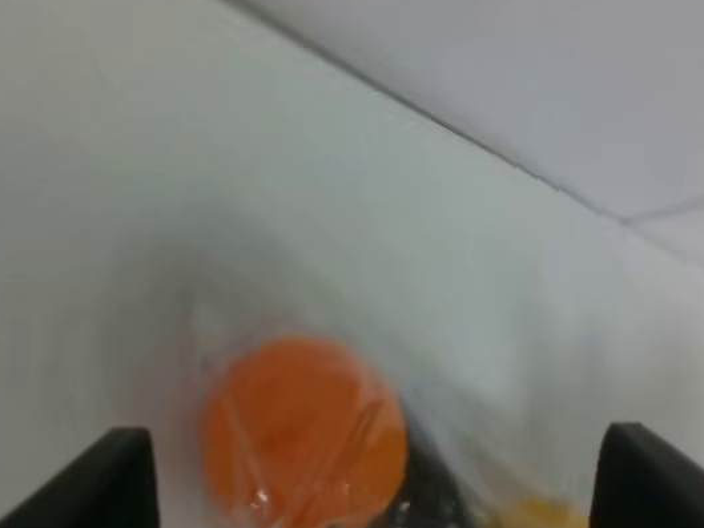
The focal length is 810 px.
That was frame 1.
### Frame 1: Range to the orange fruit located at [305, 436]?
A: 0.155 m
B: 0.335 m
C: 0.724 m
B: 0.335 m

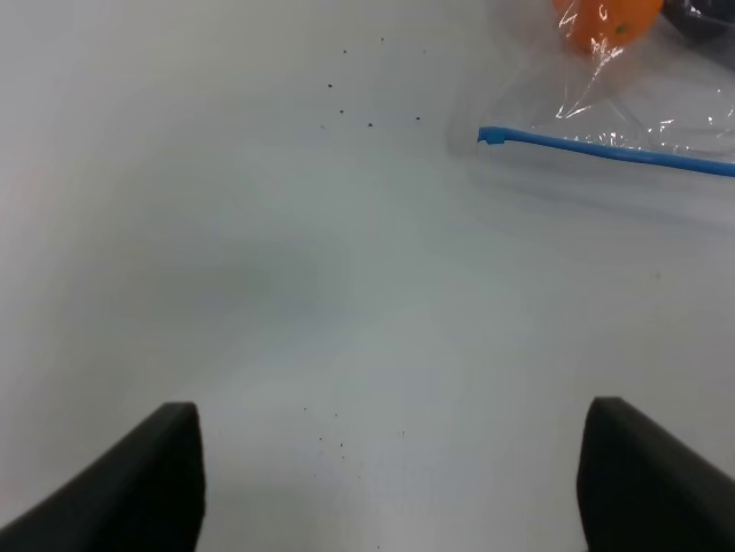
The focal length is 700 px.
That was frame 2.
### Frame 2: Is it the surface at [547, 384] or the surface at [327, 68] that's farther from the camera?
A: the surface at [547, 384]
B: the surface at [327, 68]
B: the surface at [327, 68]

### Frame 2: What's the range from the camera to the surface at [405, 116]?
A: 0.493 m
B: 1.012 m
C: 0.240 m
A: 0.493 m

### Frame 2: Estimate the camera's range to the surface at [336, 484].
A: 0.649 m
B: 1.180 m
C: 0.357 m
C: 0.357 m

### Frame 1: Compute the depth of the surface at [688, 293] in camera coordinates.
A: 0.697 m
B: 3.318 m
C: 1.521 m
A: 0.697 m

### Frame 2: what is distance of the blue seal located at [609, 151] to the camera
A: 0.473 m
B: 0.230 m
A: 0.473 m

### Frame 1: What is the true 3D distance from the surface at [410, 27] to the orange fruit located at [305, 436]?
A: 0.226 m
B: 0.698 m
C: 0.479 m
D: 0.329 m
A: 0.226 m

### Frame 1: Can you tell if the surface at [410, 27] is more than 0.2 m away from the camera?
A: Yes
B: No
A: Yes

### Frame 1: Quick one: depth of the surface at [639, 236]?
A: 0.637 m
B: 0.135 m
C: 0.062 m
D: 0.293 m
A: 0.637 m

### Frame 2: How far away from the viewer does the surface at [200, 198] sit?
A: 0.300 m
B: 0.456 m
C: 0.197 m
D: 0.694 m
B: 0.456 m

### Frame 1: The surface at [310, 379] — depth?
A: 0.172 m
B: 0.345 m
B: 0.345 m

